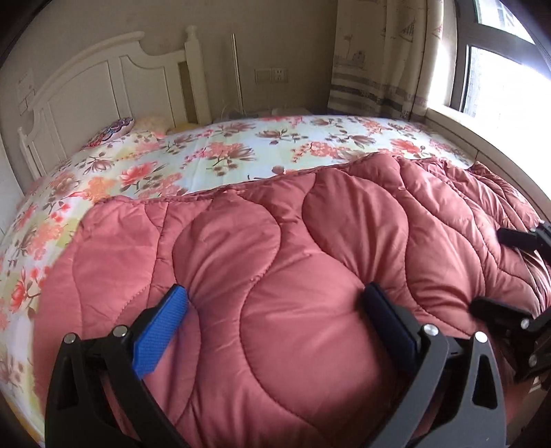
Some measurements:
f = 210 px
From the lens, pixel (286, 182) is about 6.7 inches away.
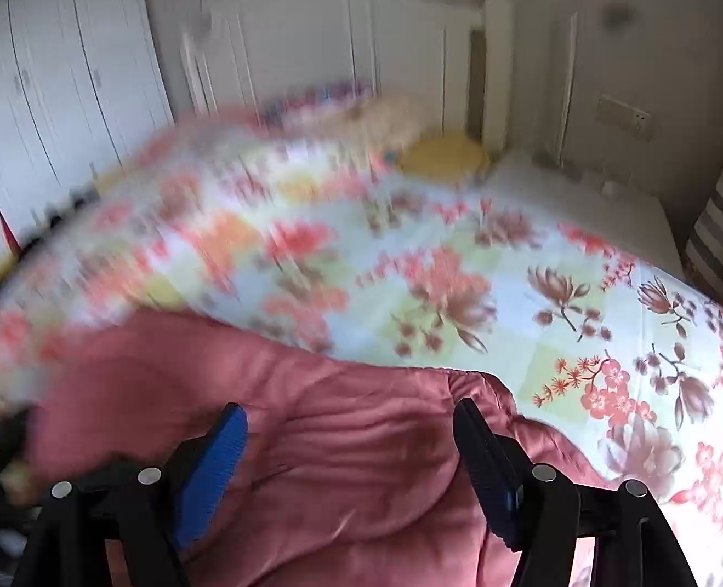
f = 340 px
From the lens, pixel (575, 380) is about 8.5 inches away.
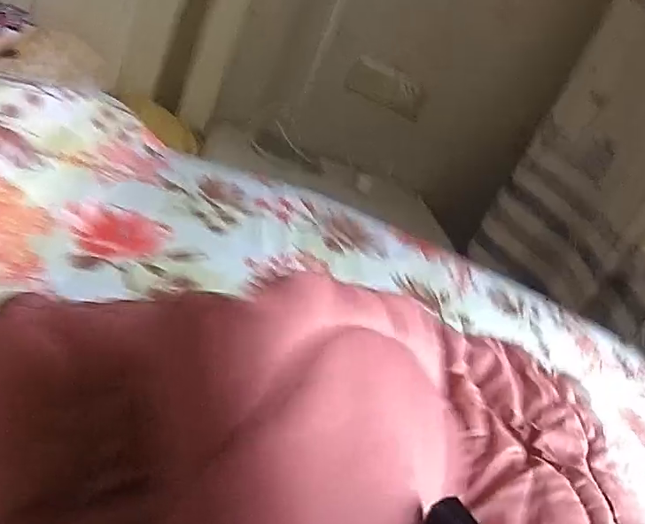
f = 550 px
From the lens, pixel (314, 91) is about 46.8 inches away.
